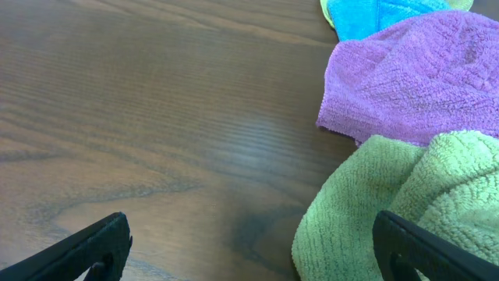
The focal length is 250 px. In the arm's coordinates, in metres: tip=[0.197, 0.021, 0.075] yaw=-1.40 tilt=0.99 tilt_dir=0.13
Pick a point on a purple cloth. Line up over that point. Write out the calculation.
Purple cloth: at (413, 78)
Spot straight below the gripper: (239, 259)
Gap right in the picture ≈ 0.125 m
Gap up in the picture ≈ 0.117 m
Picture right, in the arm's axes = (cos(yaw), sin(yaw)) = (cos(-1.40), sin(-1.40)) = (0.170, -0.985)
Picture up, in the arm's axes = (-sin(yaw), cos(yaw)) = (0.985, 0.170)
Move = gap right · picture right + gap up · picture up = 0.125 · (0.170, -0.985) + 0.117 · (0.985, 0.170) = (0.136, -0.103) m
New position = tip + move = (0.197, 0.021) + (0.136, -0.103) = (0.333, -0.082) m
Distance to move = √(0.136² + (-0.103)²) = 0.171 m
Lined up already (within 0.02 m)? 0.171 ≥ 0.02, so no
